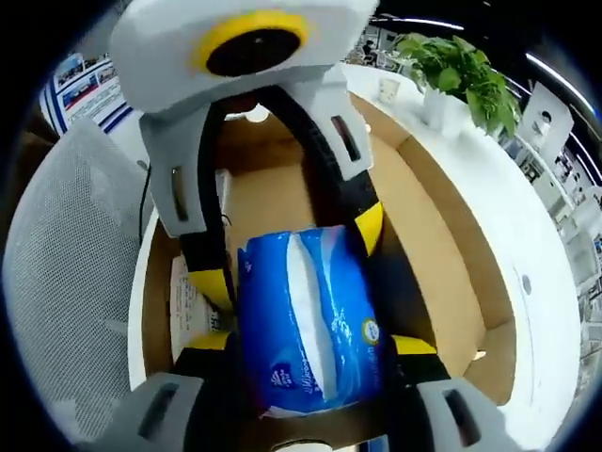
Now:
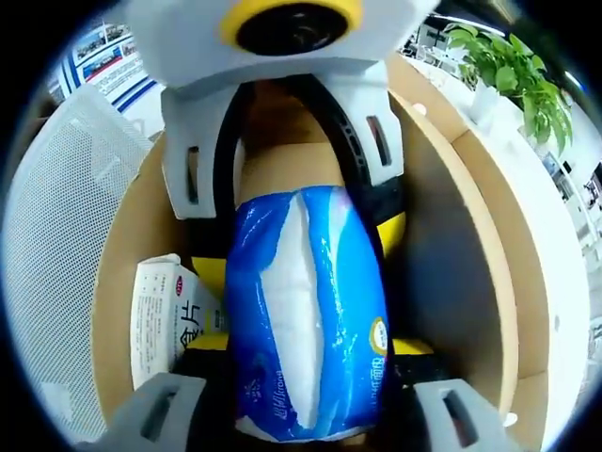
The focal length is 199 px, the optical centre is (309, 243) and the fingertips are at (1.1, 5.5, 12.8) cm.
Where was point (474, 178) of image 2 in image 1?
[419, 178]
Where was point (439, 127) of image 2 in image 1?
[384, 139]
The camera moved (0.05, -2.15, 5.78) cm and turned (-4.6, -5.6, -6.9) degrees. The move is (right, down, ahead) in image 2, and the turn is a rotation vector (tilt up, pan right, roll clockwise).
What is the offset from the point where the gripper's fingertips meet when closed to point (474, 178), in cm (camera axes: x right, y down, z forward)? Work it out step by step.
In image 1: (419, 178)
Lens distortion: too large to triangulate
Depth by eye ≈ 16.1 cm
Right of the camera ≈ 19.0 cm
Down from the camera ≈ -7.5 cm
From the fingertips = (right, down, depth) - fingertips = (19.0, -7.5, 16.1) - (1.1, 5.5, 12.8) = (17.9, -13.0, 3.3) cm
Between the fingers? no
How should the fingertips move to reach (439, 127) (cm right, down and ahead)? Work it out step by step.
In image 1: (384, 139)
Lens distortion: too large to triangulate
Depth by eye ≈ 16.7 cm
Right of the camera ≈ 15.3 cm
Down from the camera ≈ -13.6 cm
From the fingertips = (right, down, depth) - fingertips = (15.3, -13.6, 16.7) - (1.1, 5.5, 12.8) = (14.2, -19.1, 3.9) cm
Between the fingers? no
